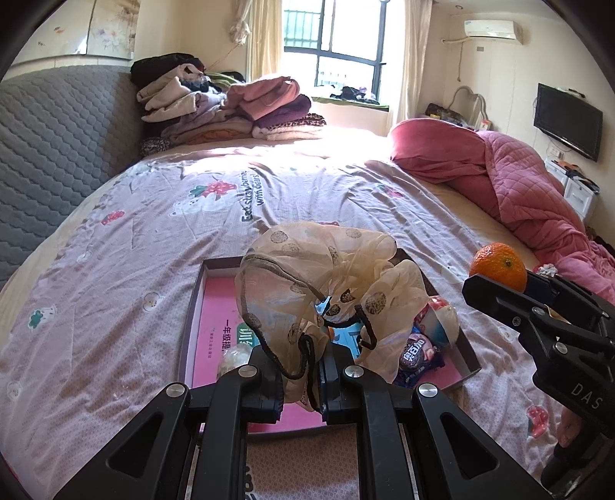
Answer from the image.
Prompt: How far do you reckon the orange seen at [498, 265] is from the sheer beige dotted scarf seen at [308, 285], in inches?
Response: 4

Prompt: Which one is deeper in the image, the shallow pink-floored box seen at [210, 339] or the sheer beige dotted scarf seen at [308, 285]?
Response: shallow pink-floored box

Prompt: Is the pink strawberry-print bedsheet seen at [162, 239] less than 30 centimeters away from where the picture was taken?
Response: Nope.

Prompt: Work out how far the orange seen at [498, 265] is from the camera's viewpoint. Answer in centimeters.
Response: 10

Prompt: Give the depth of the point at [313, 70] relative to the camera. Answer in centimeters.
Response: 241

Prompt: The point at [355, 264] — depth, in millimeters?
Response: 98

